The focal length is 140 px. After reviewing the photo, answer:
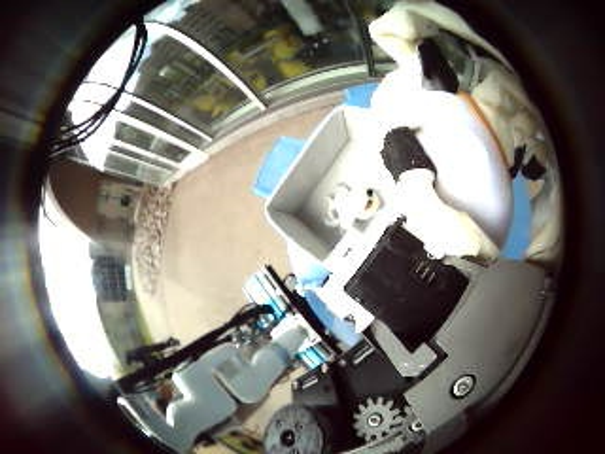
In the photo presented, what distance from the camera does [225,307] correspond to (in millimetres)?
1642

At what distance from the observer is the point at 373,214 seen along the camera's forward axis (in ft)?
1.163

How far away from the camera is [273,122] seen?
1633mm

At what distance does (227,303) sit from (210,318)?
645 millimetres

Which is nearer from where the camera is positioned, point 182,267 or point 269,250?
point 269,250

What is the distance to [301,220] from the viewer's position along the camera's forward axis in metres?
0.457

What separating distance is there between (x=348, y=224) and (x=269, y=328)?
21.24 inches

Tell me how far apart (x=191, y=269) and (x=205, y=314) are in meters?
0.824

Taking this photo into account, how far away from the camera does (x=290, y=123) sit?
5.290 ft

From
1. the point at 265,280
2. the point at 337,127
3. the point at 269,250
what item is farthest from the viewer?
the point at 269,250

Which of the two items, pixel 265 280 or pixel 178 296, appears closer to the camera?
pixel 265 280

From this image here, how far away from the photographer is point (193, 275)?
6.698 feet

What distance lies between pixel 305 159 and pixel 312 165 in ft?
0.143

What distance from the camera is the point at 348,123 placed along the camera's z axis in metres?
0.344

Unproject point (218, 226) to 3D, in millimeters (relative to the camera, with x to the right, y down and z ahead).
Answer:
(-1194, 26, 1869)

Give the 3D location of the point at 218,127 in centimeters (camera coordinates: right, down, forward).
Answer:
(-137.4, -158.9, 185.1)

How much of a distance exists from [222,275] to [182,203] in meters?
2.103

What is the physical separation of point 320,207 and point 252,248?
4.353ft

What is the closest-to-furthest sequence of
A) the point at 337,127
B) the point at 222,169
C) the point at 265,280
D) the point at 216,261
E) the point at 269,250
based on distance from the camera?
the point at 337,127
the point at 265,280
the point at 269,250
the point at 216,261
the point at 222,169

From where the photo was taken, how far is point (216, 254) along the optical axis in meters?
1.819

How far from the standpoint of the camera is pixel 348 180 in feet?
1.357

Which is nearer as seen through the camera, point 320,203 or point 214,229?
point 320,203

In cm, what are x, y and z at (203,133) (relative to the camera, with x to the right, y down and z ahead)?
(-155.0, -142.9, 171.2)
